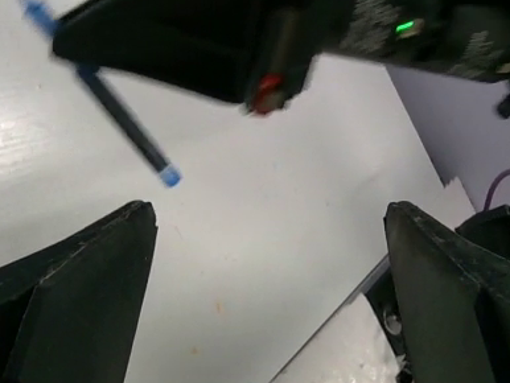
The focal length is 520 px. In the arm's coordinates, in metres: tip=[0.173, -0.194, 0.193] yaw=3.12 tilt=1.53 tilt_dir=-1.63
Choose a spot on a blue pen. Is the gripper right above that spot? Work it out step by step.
Blue pen: pixel (37, 11)
Spot straight below the gripper: (3, 339)
Gap right in the image ≈ -0.061 m (measured in the arm's xy plane; from this camera angle, the point appears right of the landing spot)
Gap up in the image ≈ 0.103 m
Image right, in the arm's axes = (cos(yaw), sin(yaw)) = (cos(3.12), sin(3.12)) = (-1.000, 0.022)
Image up, in the arm's axes = (-sin(yaw), cos(yaw)) = (-0.022, -1.000)
Move = gap right * image right + gap up * image up = -0.061 * (-1.000, 0.022) + 0.103 * (-0.022, -1.000) = (0.059, -0.104) m
Target = tip + move = (0.173, -0.194) + (0.059, -0.104) = (0.232, -0.298) m
Length of the move = sqrt(0.059^2 + (-0.104)^2) = 0.120 m
Lined up (within 0.02 m)? 0.120 >= 0.02, so no
